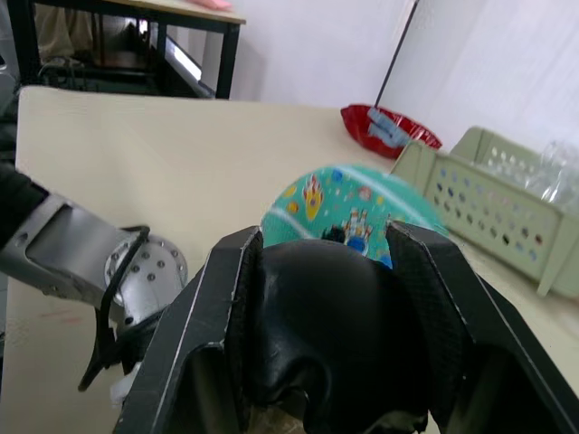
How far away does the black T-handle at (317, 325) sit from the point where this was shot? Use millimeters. Approximately 66mm
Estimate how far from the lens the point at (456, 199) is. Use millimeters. Approximately 526mm
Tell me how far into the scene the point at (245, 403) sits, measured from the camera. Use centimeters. Approximately 6.3cm
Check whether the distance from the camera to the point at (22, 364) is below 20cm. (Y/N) N
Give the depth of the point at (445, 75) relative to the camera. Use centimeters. Approximately 88.4cm
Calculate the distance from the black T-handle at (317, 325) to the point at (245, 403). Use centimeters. Approximately 1.9cm
